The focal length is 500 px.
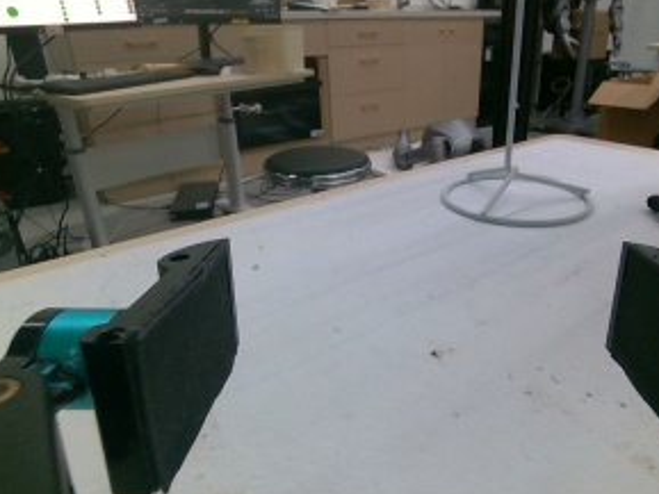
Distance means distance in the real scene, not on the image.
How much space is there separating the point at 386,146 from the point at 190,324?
3296 millimetres

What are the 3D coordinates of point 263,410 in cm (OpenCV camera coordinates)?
(-2.8, 7.2, 21.9)

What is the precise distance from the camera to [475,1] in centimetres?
352.2

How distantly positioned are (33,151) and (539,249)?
101.83 inches

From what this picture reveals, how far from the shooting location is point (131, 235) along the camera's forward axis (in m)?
2.152

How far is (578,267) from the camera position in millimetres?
322

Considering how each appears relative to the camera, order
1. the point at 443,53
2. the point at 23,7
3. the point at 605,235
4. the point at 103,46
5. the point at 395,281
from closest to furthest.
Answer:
the point at 395,281 < the point at 605,235 < the point at 23,7 < the point at 103,46 < the point at 443,53

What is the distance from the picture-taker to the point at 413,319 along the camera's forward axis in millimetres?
277

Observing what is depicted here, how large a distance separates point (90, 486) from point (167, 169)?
1895 millimetres

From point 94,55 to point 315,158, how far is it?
55.08 inches

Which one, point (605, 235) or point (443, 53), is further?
point (443, 53)

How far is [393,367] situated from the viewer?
0.785 ft

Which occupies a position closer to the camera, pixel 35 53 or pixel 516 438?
pixel 516 438

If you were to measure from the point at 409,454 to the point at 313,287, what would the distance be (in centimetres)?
14.4

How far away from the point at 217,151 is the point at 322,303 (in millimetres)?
1906

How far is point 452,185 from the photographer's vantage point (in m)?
0.481

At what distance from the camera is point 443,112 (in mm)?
3396

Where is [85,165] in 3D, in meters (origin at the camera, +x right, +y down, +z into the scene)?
(-0.788, -0.267, 1.671)

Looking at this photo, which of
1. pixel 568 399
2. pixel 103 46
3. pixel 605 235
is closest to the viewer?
pixel 568 399

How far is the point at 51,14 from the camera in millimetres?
1472

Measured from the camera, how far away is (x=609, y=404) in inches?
8.10

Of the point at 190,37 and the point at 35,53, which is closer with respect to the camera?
the point at 35,53

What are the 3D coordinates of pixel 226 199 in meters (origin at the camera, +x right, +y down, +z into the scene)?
(-0.477, -0.226, 2.377)
